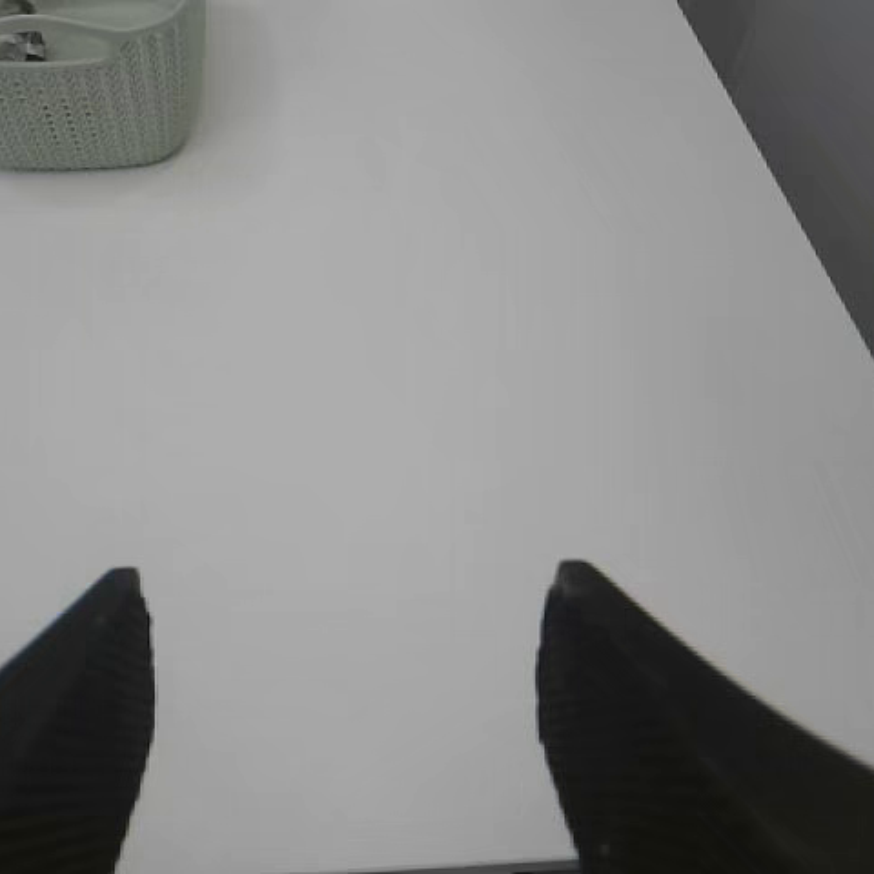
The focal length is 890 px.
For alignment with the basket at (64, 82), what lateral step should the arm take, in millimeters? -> About 133 mm to the left.
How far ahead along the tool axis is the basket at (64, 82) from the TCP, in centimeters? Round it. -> Approximately 39 cm.
